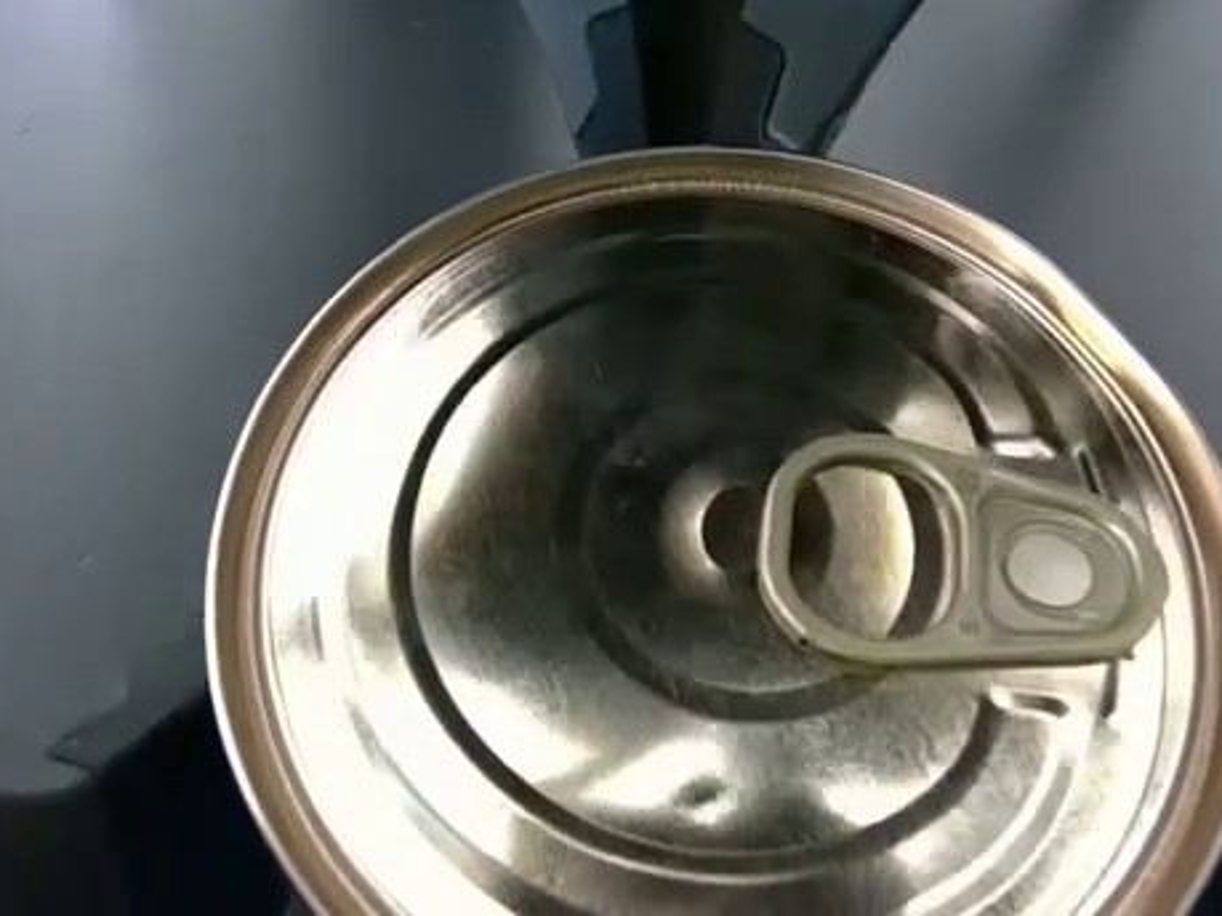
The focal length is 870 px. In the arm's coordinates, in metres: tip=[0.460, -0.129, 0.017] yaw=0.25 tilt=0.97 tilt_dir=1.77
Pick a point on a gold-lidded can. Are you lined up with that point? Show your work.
Gold-lidded can: pixel (730, 544)
Where the gripper would land if lowered straight down: (696, 595)
Gap right in the image ≈ -0.003 m
Gap up in the image ≈ -0.011 m, ignoring height (the point only appears above the landing spot because of the viewpoint)
Image right, in the arm's axes = (cos(yaw), sin(yaw)) = (cos(0.25), sin(0.25)) = (0.969, 0.247)
Image up, in the arm's axes = (-sin(yaw), cos(yaw)) = (-0.247, 0.969)
Move = gap right · image right + gap up · image up = -0.003 · (0.969, 0.247) + (-0.011) · (-0.247, 0.969) = (0.000, -0.011) m
Goal = tip + move = (0.460, -0.129) + (0.000, -0.011) = (0.460, -0.140) m
Distance to move = √(0.000² + (-0.011)²) = 0.011 m
Lined up (within 0.02 m)? 0.011 < 0.02, so yes
